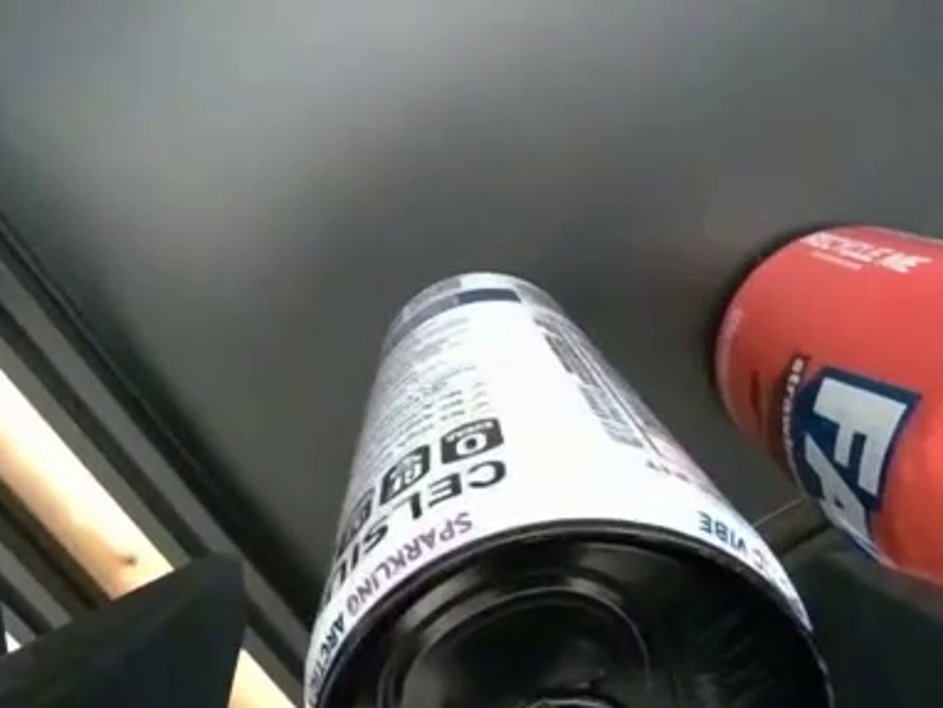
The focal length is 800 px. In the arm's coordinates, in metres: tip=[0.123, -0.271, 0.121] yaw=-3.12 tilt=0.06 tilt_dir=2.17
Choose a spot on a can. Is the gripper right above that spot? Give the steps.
Can: at (571, 691)
Going straight down, the gripper lands at: (522, 592)
Error right in the image ~ 0.001 m
Error up in the image ~ 0.010 m (as if seen from straight overhead; perspective puts the point's pixel below the landing spot)
Image right, in the arm's axes = (cos(yaw), sin(yaw)) = (cos(-3.12), sin(-3.12)) = (-1.000, -0.022)
Image up, in the arm's axes = (-sin(yaw), cos(yaw)) = (0.022, -1.000)
Move = error right * image right + error up * image up = 0.001 * (-1.000, -0.022) + 0.010 * (0.022, -1.000) = (-0.001, -0.010) m
New position = tip + move = (0.123, -0.271) + (-0.001, -0.010) = (0.122, -0.281) m
Length of the move = sqrt((-0.001)**2 + (-0.010)**2) = 0.010 m
Lined up (within 0.02 m)? 0.010 < 0.02, so yes
